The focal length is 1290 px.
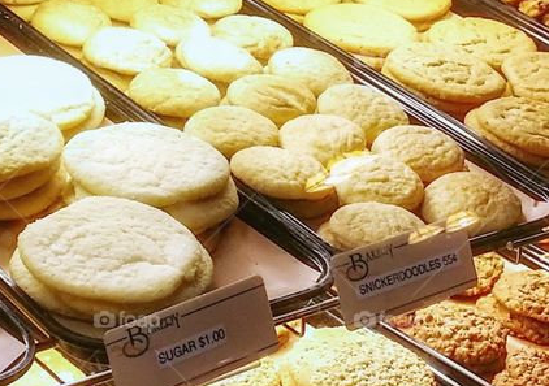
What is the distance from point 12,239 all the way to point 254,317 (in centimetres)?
37

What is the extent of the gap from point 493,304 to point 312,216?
0.57 meters

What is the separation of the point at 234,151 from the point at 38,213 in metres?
0.35

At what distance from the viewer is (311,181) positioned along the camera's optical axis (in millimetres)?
2002

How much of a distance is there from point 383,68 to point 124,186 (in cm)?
75

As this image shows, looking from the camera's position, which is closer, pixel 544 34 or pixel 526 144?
pixel 526 144

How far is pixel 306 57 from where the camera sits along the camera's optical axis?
2360 mm

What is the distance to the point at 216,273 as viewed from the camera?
182 centimetres

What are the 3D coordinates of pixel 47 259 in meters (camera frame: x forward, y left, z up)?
(1.65, 0.28, -0.08)

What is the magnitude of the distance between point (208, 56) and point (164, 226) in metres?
0.60

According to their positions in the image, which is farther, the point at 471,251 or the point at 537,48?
the point at 537,48

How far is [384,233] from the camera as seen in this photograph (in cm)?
192

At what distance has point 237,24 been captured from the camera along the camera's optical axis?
7.97ft

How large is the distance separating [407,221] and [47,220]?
0.56 m

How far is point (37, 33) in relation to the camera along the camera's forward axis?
2276 millimetres

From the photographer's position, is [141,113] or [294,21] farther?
[294,21]

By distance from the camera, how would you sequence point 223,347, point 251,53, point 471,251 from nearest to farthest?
1. point 223,347
2. point 471,251
3. point 251,53

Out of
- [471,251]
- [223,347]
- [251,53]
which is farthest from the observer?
[251,53]

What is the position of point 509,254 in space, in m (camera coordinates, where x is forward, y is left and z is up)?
(2.14, -0.39, -0.10)

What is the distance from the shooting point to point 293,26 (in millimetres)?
2498

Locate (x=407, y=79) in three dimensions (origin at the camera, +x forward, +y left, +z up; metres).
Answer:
(2.36, -0.24, 0.21)

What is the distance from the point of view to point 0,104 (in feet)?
6.50

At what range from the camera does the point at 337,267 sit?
173 cm
